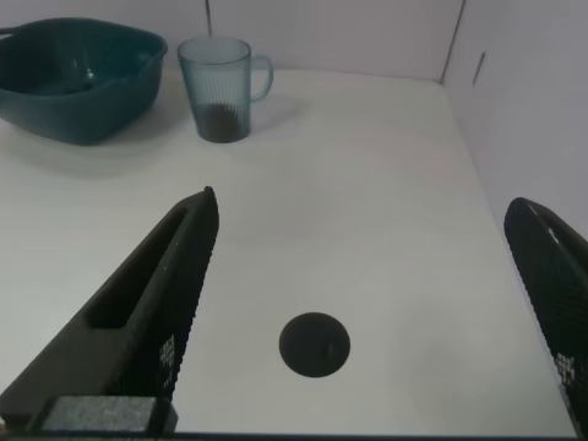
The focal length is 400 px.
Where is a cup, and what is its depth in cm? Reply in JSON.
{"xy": [223, 87], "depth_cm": 45.8}
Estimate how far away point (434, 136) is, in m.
0.571
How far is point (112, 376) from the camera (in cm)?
6.7
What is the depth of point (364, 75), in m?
0.694
